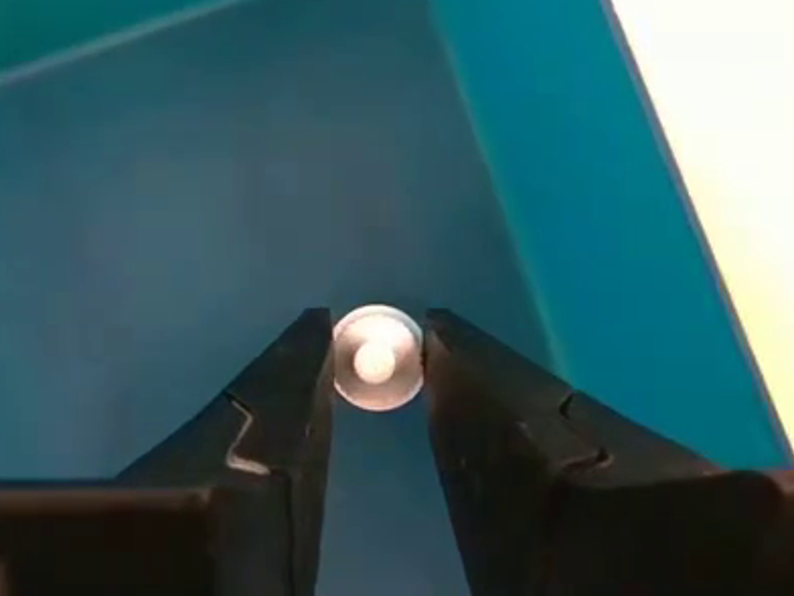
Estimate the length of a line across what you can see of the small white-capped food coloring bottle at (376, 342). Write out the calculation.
True size ≈ 1.7 cm
Endpoints: (376, 305), (376, 410)
Size in pixels = 410 - 305 = 105 px
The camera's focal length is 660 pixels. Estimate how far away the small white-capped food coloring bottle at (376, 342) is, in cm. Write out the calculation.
Distance from the camera = focal length · true size / size in pixels = 660 · 1.7 / 105 = 10.7 cm
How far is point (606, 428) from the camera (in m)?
0.067
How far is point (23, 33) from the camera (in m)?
0.156
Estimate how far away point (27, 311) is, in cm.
15.7
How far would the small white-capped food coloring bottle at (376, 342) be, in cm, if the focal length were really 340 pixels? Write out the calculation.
Distance from the camera = focal length · true size / size in pixels = 340 · 1.7 / 105 = 5.5 cm
